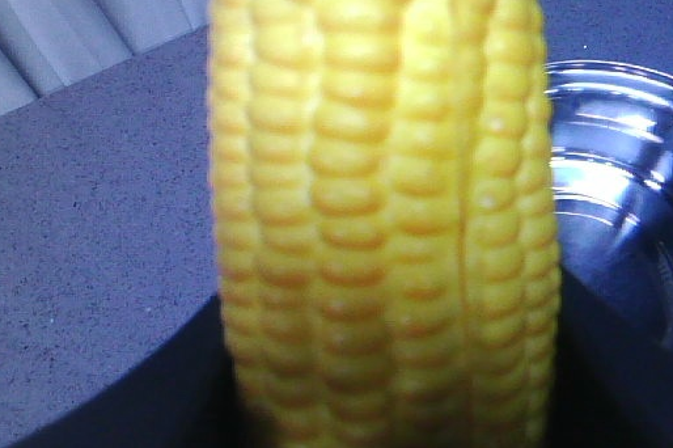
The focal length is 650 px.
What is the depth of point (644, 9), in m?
0.621
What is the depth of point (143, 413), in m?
0.070
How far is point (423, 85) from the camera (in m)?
0.075
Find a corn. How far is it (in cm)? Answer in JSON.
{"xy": [386, 245], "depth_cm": 7.6}
